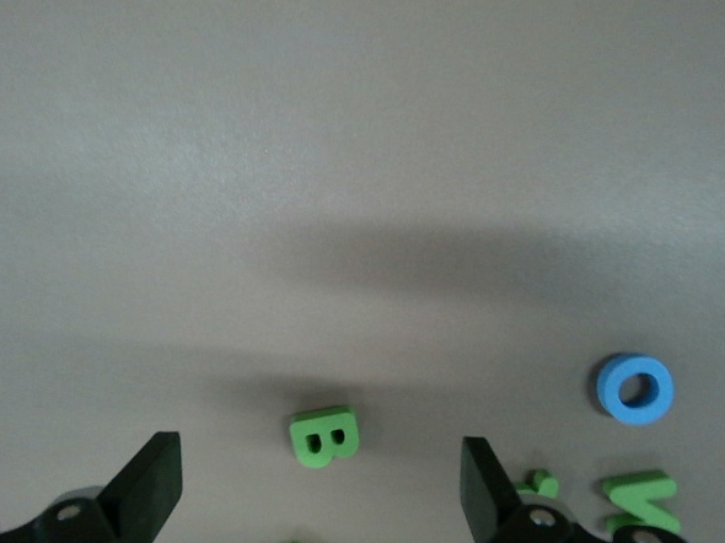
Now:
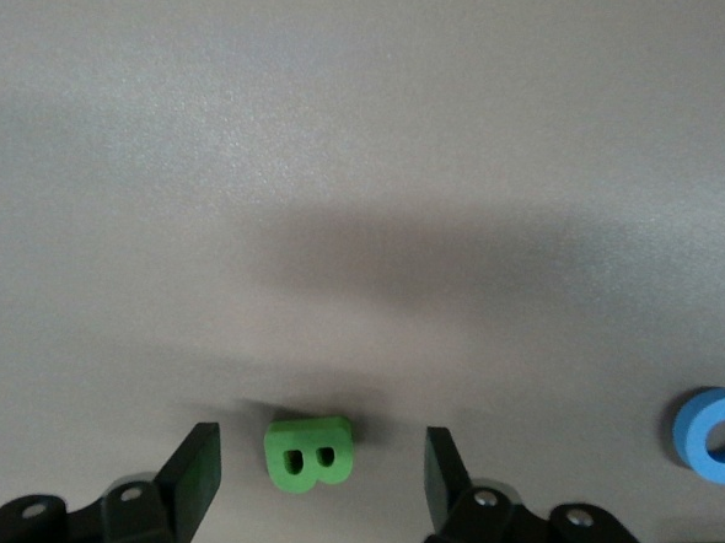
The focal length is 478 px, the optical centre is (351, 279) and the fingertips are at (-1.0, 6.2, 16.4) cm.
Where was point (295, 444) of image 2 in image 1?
[314, 429]
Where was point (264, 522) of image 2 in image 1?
[295, 494]
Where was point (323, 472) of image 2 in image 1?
[337, 449]
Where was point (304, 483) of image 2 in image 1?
[323, 459]
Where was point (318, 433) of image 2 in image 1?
[331, 418]
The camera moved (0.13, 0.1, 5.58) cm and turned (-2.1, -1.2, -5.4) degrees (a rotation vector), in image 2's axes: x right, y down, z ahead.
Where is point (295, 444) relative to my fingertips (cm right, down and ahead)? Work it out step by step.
Same point in image 1: (314, 429)
Lens distortion: small
Corrected for the turn = (314, 429) rotated by (2.1, 1.2, 5.4) degrees = (311, 406)
Disparity in y = 406 - 444 = -38 px
Pixels from centre = 406 - 279 = 127 px
Depth = (focal length × move down - pixels from centre × move ahead) / disparity = (478 × 0.1 - 127 × 5.58) / (-38) = (47.8 - 708.66) / (-38) = -660.86 / (-38) = 17.4 cm
Right of the camera = (x - centre x) × depth / focal length = (295 - 351) × 17.4 / 478 = -2.0 cm
Down from the camera = (y - centre y) × depth / focal length = (444 - 279) × 17.4 / 478 = 6.0 cm
Offset = (right, down, depth) - fingertips = (-2.0, 6.0, 17.4) - (-1.0, 6.2, 16.4) = (-1.0, -0.2, 1.0) cm
Is that point where the fingertips would close? maybe
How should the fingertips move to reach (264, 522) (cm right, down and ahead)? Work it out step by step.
Same point in image 1: (295, 494)
Lens distortion: small
Corrected for the turn = (295, 494) rotated by (2.1, 1.2, 5.4) degrees = (287, 467)
Disparity in y = 467 - 522 = -55 px
Pixels from centre = 467 - 279 = 188 px
Depth = (focal length × move down - pixels from centre × move ahead) / disparity = (478 × 0.1 - 188 × 5.58) / (-55) = (47.8 - 1049.04) / (-55) = -1001.24 / (-55) = 18.2 cm
Right of the camera = (x - centre x) × depth / focal length = (264 - 351) × 18.2 / 478 = -3.3 cm
Down from the camera = (y - centre y) × depth / focal length = (522 - 279) × 18.2 / 478 = 9.3 cm
Offset = (right, down, depth) - fingertips = (-3.3, 9.3, 18.2) - (-1.0, 6.2, 16.4) = (-2.3, 3.1, 1.8) cm
Is that point where the fingertips would close? no
